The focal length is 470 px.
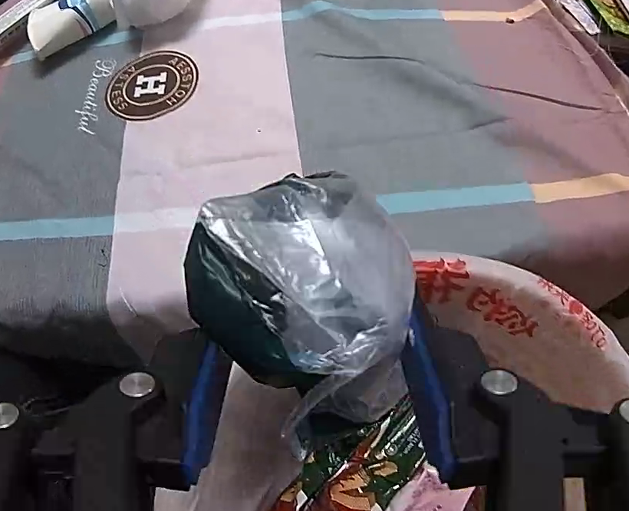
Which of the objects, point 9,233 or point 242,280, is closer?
point 242,280

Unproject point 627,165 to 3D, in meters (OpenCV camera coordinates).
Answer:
(0.241, -0.060, 0.301)

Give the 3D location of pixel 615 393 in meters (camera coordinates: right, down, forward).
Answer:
(0.179, 0.092, 0.236)

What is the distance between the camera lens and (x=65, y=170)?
31.7 centimetres

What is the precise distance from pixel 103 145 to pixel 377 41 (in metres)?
0.240

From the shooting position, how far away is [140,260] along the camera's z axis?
28.4 centimetres

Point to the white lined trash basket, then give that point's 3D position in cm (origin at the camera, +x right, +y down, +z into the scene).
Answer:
(581, 345), at (16.0, 6.1, 25.2)

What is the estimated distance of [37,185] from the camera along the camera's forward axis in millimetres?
312

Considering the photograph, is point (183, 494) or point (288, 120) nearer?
point (183, 494)

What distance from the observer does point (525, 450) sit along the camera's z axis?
0.202 feet

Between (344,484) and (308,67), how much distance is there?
319mm

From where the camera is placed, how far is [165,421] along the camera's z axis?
0.074 meters

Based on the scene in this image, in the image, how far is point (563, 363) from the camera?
27.1 centimetres

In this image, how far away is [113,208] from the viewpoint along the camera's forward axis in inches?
11.88

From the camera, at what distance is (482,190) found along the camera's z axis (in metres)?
0.300

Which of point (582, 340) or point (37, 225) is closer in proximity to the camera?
point (582, 340)

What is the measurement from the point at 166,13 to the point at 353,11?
0.554 feet

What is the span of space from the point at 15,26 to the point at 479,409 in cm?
51.1
